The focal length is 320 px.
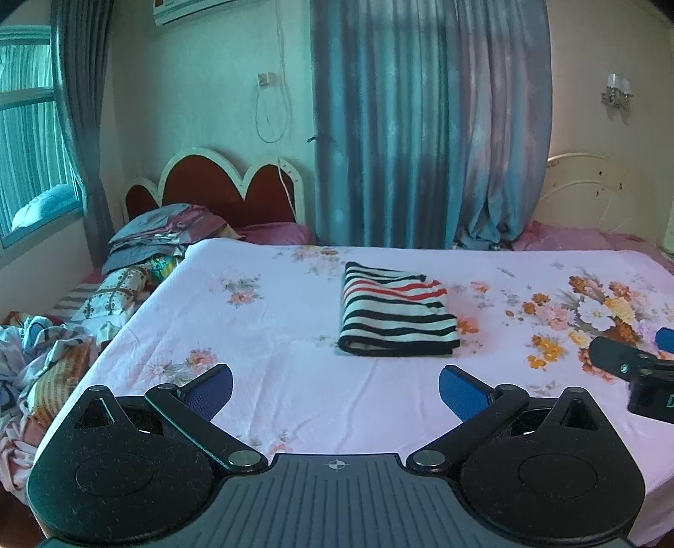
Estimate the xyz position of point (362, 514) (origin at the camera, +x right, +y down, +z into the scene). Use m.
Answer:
(0.004, 0.040, 0.046)

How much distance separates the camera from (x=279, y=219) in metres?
1.98

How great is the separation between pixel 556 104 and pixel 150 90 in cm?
282.4

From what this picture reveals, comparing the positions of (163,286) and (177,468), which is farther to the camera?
(163,286)

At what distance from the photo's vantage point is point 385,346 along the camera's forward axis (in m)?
0.56

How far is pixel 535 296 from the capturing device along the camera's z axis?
0.71m

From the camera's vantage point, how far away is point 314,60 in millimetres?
1472

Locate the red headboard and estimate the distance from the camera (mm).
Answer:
(215, 189), 1875 mm

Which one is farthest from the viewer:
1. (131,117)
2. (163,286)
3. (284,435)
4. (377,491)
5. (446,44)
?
(131,117)

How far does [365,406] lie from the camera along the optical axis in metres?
0.46

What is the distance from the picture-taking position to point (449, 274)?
2.709 feet

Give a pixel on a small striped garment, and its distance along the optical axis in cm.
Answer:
(398, 313), 63.4 cm

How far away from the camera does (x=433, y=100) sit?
1.57 metres

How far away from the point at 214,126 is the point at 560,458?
7.187 feet

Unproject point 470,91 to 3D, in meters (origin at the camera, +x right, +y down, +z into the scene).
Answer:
(0.805, -1.217, 1.506)

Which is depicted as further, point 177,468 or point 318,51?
point 318,51

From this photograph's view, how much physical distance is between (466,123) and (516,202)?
0.59 m

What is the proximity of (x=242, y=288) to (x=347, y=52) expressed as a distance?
1.58 m

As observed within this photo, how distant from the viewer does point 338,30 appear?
1374 millimetres

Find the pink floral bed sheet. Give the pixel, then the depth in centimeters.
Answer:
[274,337], 60.5 centimeters
